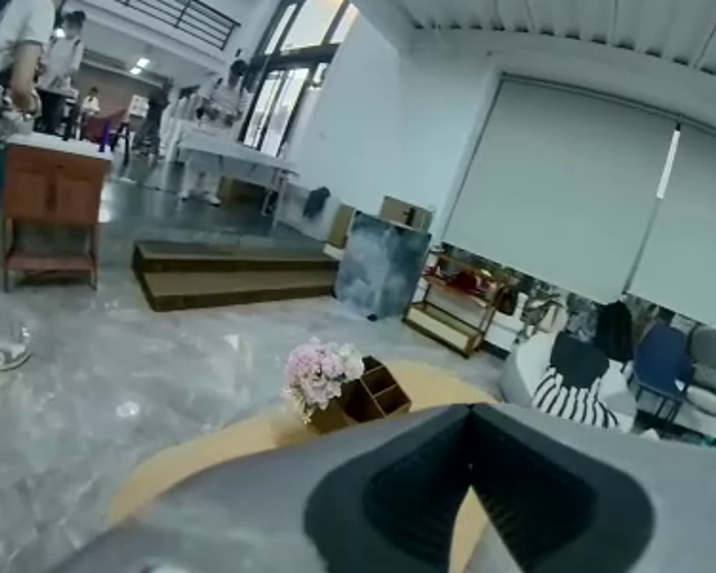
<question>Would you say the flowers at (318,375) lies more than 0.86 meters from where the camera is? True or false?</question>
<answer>False</answer>
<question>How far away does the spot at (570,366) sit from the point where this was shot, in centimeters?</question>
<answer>154 centimeters</answer>
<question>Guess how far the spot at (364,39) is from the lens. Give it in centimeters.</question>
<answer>296 centimeters</answer>
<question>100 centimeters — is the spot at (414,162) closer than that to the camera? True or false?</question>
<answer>False</answer>
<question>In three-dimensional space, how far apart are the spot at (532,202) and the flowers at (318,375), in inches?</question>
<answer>89 inches</answer>
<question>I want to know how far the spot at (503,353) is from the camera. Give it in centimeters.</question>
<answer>215 centimeters</answer>
